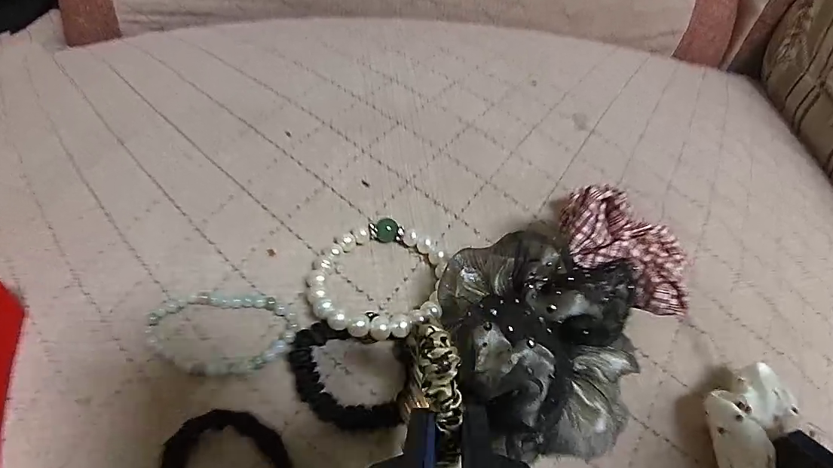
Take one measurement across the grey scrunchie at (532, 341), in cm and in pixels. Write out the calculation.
Physical span ≈ 9.1 cm
Edges: (531, 231), (546, 454)
Span in pixels = sqrt((546 - 531)^2 + (454 - 231)^2) = 224 px
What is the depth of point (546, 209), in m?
0.261
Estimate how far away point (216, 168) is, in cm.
23.3
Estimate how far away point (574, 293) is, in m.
0.169
